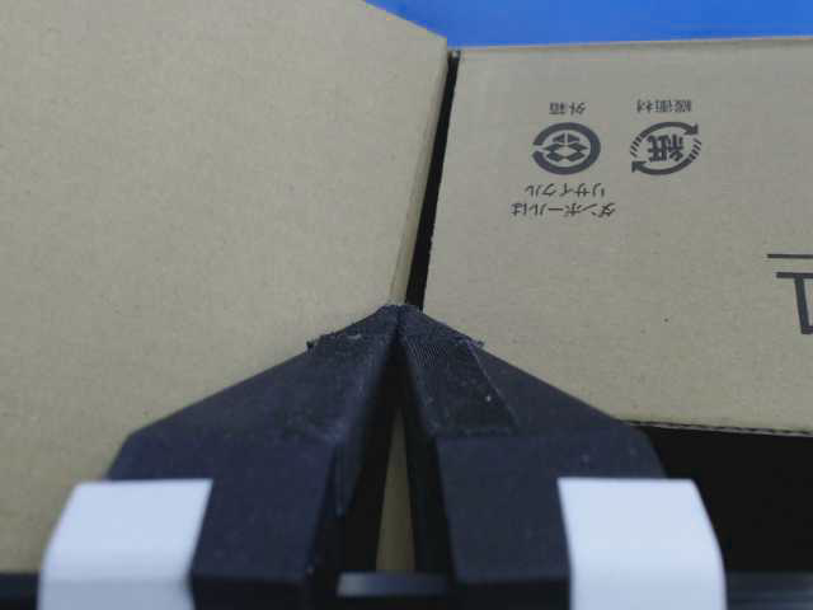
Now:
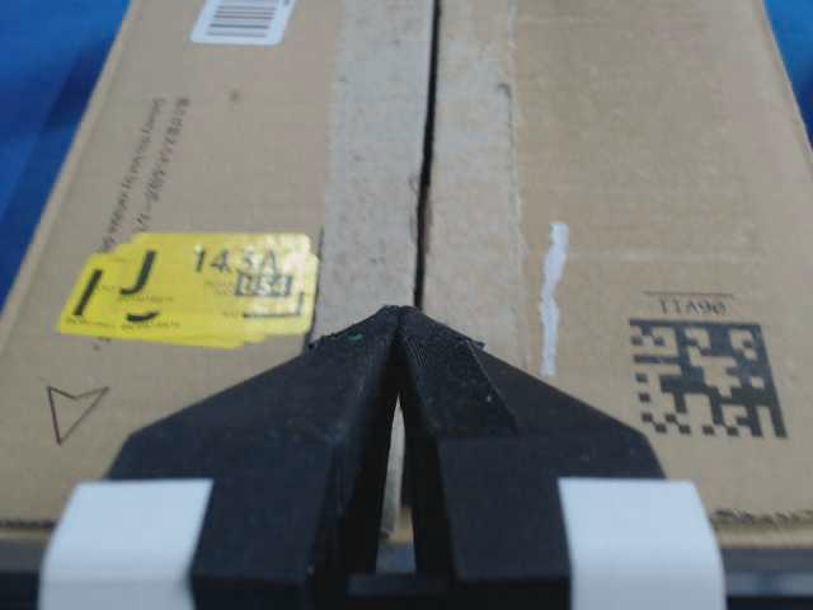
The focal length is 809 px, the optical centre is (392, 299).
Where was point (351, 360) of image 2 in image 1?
on the gripper
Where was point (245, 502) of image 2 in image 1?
on the gripper
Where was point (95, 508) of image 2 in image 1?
on the gripper
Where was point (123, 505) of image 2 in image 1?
on the gripper
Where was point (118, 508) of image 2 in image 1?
on the gripper
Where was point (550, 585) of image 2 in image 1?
on the gripper
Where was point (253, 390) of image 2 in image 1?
on the gripper
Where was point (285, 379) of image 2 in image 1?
on the gripper
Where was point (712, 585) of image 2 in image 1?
on the gripper
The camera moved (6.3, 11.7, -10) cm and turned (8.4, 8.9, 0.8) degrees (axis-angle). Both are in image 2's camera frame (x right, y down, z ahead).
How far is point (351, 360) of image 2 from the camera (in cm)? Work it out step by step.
Same point in image 1: it moves with the camera, so can't triangulate
Depth ~ 11.1 cm
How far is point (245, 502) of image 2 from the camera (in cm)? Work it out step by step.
Same point in image 1: it moves with the camera, so can't triangulate
Depth ~ 6.9 cm
